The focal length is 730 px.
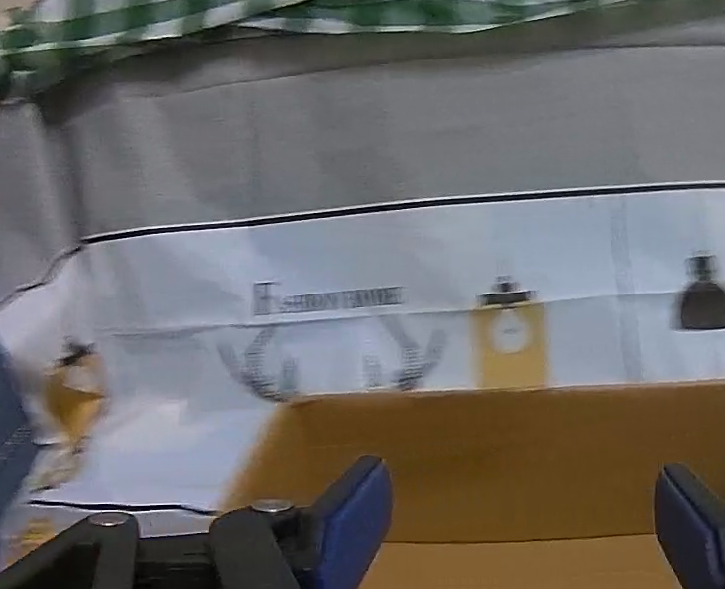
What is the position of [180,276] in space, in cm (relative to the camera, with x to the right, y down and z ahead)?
(-16.5, -1.6, 65.5)

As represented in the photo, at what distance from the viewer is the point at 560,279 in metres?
0.597

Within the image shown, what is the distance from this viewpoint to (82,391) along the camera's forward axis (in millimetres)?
646

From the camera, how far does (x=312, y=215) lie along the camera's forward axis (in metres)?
0.646

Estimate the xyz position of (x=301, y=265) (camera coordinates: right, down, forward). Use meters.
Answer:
(-0.054, -0.025, 0.649)

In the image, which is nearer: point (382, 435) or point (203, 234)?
point (382, 435)

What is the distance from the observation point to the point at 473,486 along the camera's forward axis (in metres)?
0.404

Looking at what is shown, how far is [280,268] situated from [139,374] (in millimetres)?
171

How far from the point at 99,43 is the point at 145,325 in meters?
0.262

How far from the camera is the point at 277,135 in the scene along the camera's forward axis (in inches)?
25.42

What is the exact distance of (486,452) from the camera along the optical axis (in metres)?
0.394

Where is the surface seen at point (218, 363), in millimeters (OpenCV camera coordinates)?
(-129, 60, 653)

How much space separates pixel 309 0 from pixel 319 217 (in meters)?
0.189

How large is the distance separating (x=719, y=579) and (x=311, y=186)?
58.5 cm

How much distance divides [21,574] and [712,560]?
87 millimetres

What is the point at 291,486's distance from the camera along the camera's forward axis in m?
0.385

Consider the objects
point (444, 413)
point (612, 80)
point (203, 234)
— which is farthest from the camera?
point (203, 234)

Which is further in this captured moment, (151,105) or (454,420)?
(151,105)

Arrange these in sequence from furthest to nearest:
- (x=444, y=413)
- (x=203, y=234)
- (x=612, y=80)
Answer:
(x=203, y=234)
(x=612, y=80)
(x=444, y=413)

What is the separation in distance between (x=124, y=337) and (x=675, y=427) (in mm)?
495

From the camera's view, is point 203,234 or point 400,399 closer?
point 400,399

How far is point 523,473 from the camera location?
0.396 m

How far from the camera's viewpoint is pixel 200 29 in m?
0.624
